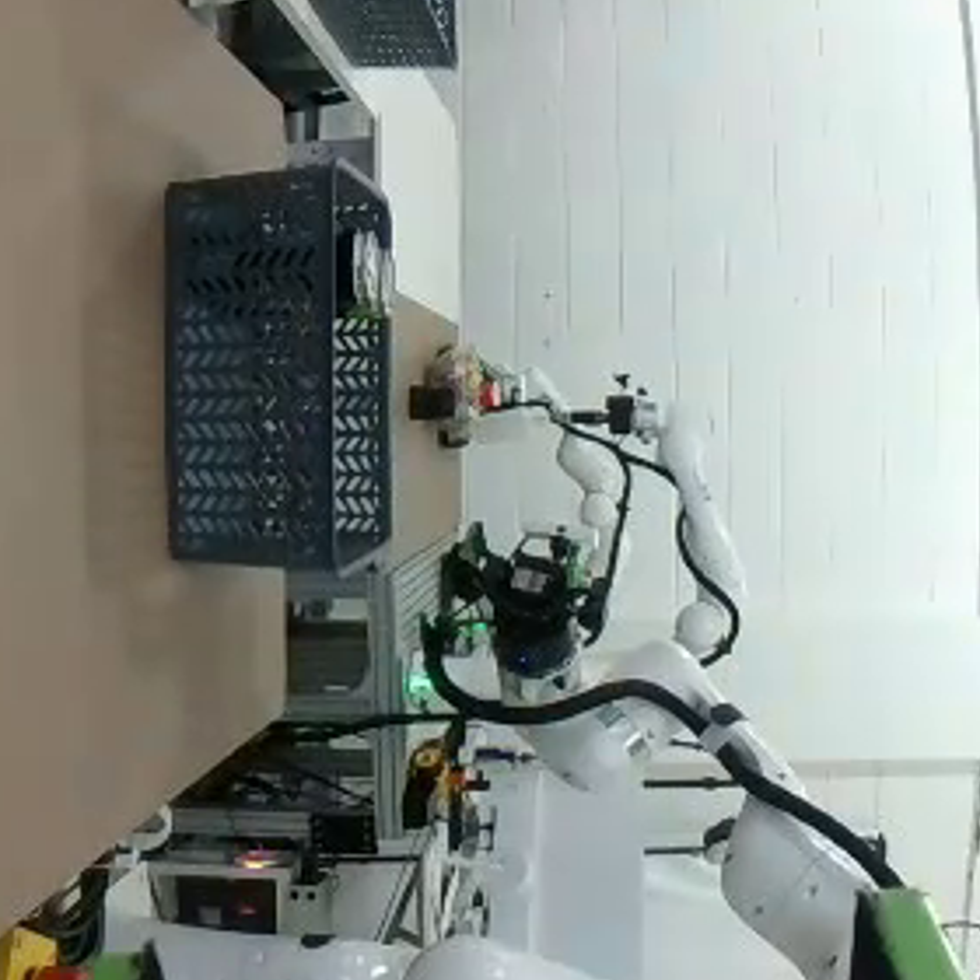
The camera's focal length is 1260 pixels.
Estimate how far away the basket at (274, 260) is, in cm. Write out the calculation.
Physical span ≈ 27.7 cm
Edge pixels: (278, 173), (278, 565)
Span in the image = 565 - 173 = 392 px
Depth = focal length × physical span / span in the image = 1260 × 27.7 / 392 = 89.0 cm
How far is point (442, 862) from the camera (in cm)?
309.9
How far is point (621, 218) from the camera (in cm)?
424.2
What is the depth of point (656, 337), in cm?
424.5
